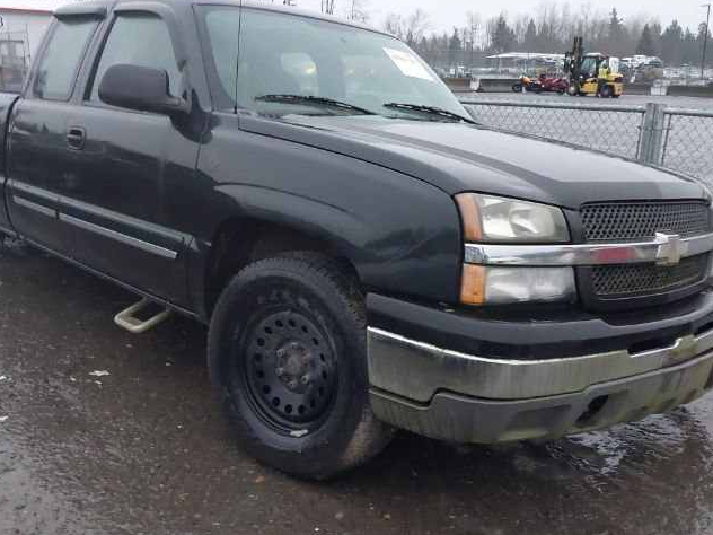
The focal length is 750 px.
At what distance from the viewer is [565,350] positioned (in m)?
2.34

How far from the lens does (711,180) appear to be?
10.4m

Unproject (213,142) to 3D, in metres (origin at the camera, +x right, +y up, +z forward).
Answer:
(-0.59, 0.51, 3.05)

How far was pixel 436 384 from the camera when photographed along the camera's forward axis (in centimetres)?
236

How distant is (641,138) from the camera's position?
231 inches

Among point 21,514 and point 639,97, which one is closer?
point 21,514

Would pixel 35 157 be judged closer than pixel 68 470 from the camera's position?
No

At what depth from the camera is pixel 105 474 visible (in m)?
2.87

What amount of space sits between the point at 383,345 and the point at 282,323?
1.82ft

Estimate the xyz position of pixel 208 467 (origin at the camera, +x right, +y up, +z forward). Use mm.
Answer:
(-587, -792, 2960)

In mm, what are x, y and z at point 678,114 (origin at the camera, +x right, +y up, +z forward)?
(2313, 1100, 5473)

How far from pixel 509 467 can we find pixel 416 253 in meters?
1.22

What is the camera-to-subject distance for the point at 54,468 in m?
2.88

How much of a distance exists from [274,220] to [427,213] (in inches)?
25.9

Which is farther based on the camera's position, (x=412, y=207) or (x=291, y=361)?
(x=291, y=361)

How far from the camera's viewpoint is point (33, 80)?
4.50 meters

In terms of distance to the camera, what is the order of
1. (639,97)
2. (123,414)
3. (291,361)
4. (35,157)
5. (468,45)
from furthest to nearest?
1. (468,45)
2. (639,97)
3. (35,157)
4. (123,414)
5. (291,361)

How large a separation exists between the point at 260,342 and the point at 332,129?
0.87m

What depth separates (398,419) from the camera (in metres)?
2.48

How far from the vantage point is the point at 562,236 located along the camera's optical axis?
2404mm

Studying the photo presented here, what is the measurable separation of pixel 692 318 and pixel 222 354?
5.77 feet

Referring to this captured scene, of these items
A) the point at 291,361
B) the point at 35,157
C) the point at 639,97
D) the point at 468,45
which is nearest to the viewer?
the point at 291,361

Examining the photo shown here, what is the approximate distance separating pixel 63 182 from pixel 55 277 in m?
1.66
